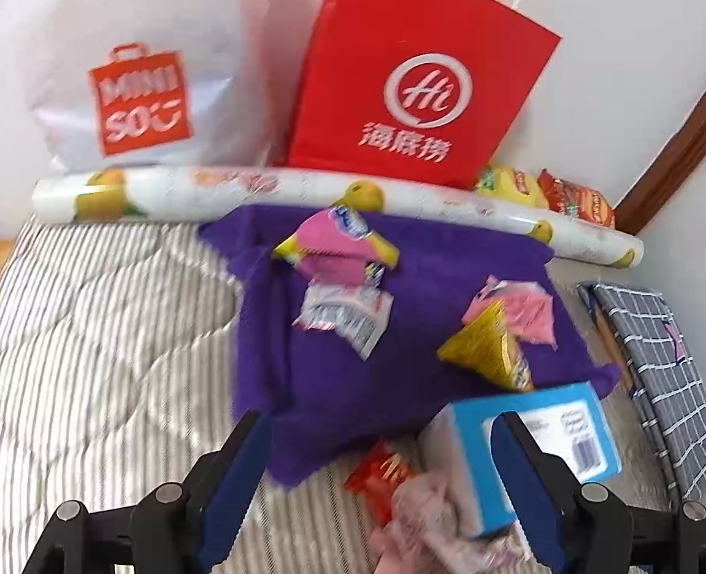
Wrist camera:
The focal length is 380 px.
What's nearer the camera in this picture, point <198, 256> or point <691, 226>?
point <198, 256>
Tell me: point <447, 84> or point <392, 468>, which is nearer the camera?
point <392, 468>
depth of point <525, 376>
No need to be exact.
28 centimetres
what's the real distance point <447, 84> to point <614, 267>
No need to be exact.
46 centimetres
Of point <591, 333> and point <614, 267>, which lies nearer to the camera?
point <591, 333>
Point <198, 256> and point <525, 376>: distance? No need to be exact.
30 centimetres
